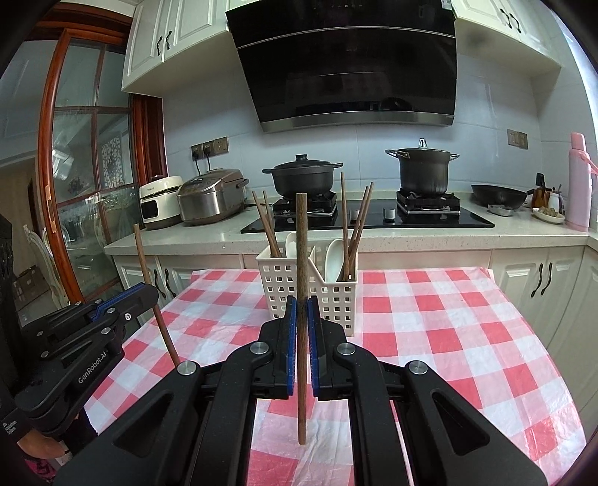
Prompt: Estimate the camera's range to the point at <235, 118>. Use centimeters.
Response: 107.7 centimeters

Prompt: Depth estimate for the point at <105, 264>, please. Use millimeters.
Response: 999 millimeters

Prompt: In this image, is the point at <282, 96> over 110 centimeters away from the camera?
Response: no

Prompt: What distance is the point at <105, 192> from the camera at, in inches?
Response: 38.3 inches

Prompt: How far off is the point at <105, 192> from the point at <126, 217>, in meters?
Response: 0.292 meters

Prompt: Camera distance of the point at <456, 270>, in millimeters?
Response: 508 millimeters

